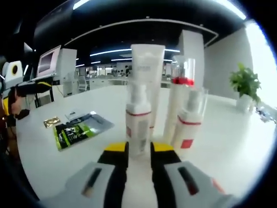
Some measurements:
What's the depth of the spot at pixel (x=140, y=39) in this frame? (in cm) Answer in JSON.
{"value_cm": 323.3}
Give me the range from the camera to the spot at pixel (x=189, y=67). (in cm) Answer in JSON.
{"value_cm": 12.1}
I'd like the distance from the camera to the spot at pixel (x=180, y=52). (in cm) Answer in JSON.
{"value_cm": 243.4}
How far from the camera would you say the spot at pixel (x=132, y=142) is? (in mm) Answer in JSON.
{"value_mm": 116}
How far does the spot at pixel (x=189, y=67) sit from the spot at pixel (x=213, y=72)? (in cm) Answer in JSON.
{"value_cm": 318.7}
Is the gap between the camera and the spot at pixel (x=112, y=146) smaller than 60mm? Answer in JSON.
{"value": false}
